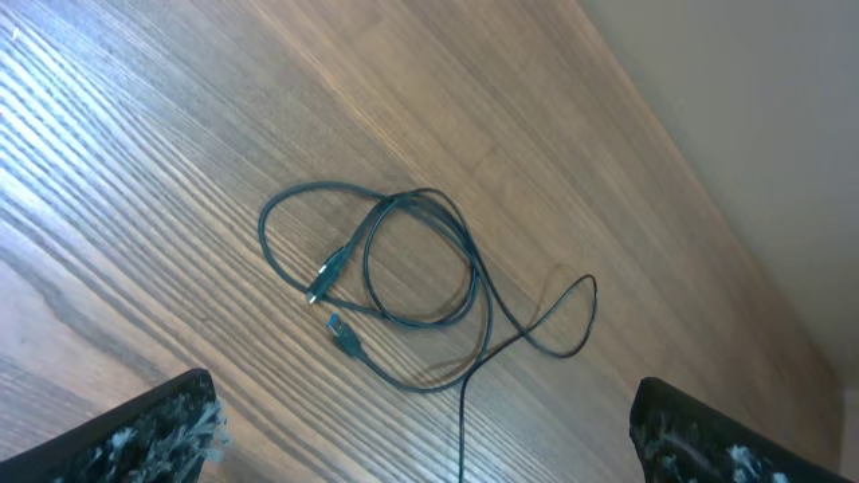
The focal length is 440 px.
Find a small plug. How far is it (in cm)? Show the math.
Location: (344, 336)
Edges: (329, 322), (363, 356)
Span in pixels = √((363 - 329)² + (356 - 322)²) = 48 px
True span ≈ 3.9 cm
Depth = focal length × true span / span in pixels = 440 × 3.9 / 48 = 35.8 cm
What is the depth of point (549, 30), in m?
0.54
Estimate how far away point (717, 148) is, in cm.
64.4
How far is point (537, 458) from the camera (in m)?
0.43
